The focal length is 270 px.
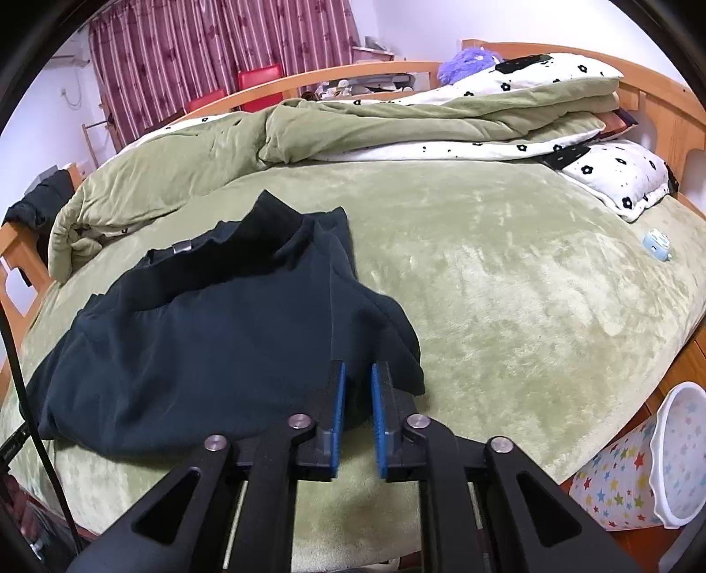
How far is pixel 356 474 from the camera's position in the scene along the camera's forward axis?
0.495ft

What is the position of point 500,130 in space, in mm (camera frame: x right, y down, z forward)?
(323, -389, 468)

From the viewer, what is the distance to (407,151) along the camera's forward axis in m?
0.512

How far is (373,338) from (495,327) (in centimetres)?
13.3

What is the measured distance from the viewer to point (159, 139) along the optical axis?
609mm

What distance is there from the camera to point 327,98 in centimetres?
137.7

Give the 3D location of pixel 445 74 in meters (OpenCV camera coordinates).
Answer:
(0.363, -0.944, 0.798)

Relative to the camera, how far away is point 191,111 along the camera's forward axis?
4.880ft

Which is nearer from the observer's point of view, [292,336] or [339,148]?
[292,336]

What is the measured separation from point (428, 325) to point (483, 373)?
0.202 ft

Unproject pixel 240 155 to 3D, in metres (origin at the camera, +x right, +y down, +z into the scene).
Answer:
(-0.308, -0.378, 0.586)

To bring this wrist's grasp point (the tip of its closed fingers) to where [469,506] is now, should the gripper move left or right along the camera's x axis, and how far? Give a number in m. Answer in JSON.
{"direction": "right", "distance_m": 0.024}

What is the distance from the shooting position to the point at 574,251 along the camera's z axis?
25.4 centimetres

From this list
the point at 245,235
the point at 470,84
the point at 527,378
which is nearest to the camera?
the point at 527,378

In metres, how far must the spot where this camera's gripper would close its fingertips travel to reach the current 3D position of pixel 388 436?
0.056

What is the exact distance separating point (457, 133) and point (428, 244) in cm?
38.6

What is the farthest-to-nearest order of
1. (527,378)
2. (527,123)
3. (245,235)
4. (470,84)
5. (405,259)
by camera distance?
1. (470,84)
2. (527,123)
3. (405,259)
4. (245,235)
5. (527,378)

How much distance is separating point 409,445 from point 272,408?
0.124m

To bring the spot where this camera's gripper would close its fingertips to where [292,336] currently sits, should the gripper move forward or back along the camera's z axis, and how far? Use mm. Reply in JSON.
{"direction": "forward", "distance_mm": 79}

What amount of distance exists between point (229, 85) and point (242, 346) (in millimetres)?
2380

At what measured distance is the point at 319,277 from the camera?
9.82 inches

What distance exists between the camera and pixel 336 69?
783mm

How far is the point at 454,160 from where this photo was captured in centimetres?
49.0

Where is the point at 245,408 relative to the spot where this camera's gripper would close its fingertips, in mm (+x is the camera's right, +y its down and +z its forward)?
(-80, 40, 40)

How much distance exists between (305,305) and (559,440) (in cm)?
23.5

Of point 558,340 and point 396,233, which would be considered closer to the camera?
point 558,340

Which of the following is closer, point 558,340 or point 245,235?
point 558,340
